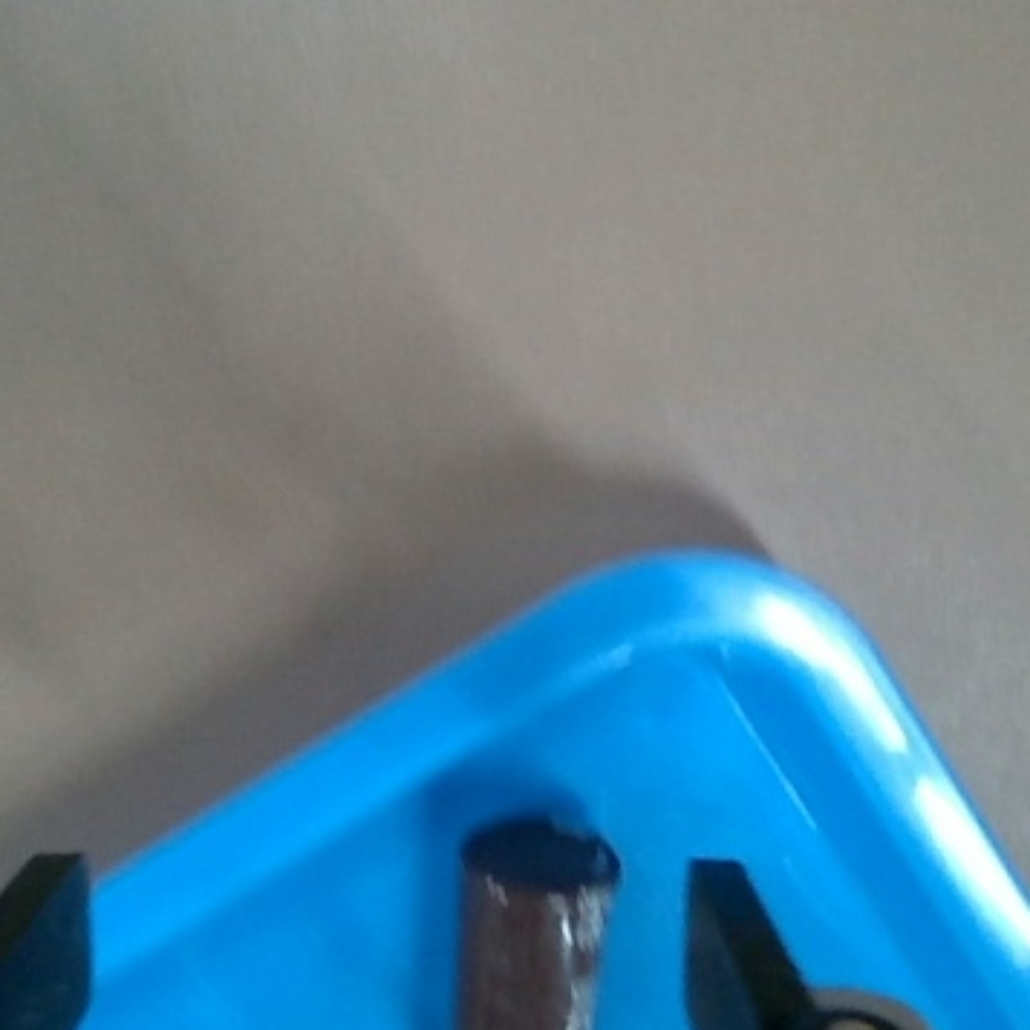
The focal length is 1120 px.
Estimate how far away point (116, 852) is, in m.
0.219
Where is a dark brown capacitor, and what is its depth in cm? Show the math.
Pixel: (540, 881)
Edge pixels: (460, 998), (593, 1008)
Apparent size = sqrt((593 - 460)**2 + (1008 - 998)**2) = 133 px
Physical size ~ 2.4 cm
Distance from the camera = focal length * physical size / apparent size = 1120 * 2.4 / 133 = 20.2 cm
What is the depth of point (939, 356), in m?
0.198
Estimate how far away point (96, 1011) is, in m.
0.223
